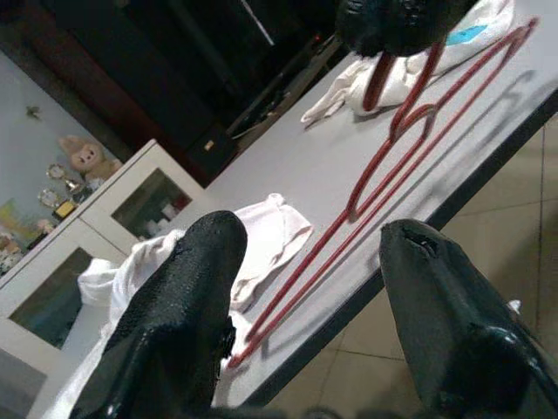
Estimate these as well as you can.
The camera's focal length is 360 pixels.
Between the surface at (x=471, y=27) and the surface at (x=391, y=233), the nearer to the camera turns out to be the surface at (x=391, y=233).
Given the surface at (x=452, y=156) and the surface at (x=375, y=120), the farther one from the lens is the surface at (x=375, y=120).
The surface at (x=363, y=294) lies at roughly 272mm from the camera.
